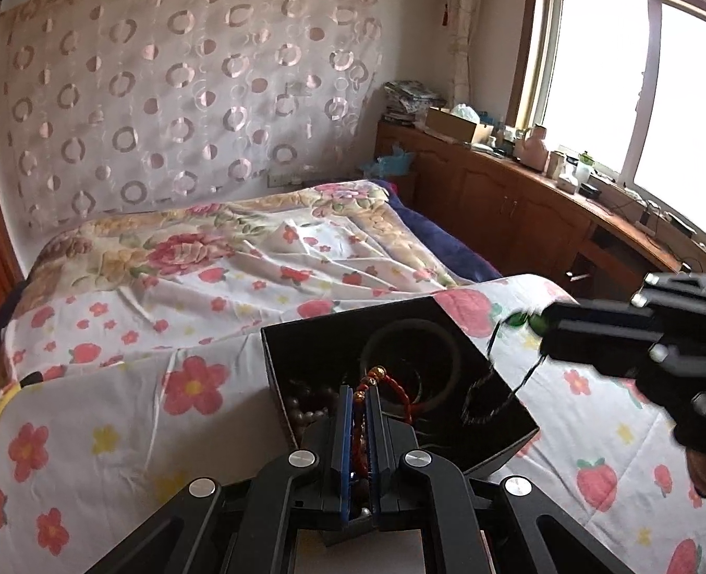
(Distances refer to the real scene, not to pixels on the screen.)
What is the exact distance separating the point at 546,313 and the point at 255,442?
0.603 feet

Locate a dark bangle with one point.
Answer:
[411, 353]

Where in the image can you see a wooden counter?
[541, 195]

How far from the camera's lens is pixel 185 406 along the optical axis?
19.6cm

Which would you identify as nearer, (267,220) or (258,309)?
(258,309)

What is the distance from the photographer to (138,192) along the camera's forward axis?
147.3 cm

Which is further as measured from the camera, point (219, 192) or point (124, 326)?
point (219, 192)

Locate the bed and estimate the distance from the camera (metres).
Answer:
(234, 273), 0.780 metres

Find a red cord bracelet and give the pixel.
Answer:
(396, 386)

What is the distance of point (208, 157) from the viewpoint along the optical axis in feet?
5.276

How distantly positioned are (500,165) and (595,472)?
1453 millimetres

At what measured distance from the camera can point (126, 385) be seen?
7.82 inches

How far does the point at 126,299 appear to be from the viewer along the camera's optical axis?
65.2cm

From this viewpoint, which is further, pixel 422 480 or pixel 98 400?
pixel 98 400

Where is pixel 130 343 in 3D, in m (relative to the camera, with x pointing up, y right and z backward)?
(-0.106, -0.469, -0.549)

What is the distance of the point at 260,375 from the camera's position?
229 millimetres

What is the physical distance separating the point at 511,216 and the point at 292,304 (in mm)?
1139

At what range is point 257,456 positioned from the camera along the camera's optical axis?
0.175 meters

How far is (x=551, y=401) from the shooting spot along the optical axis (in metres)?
0.230

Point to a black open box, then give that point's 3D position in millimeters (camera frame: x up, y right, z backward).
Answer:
(302, 341), at (-35, -33, -203)

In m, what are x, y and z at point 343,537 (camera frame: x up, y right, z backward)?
(-0.130, -0.006, -0.130)

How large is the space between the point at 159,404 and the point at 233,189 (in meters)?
1.843
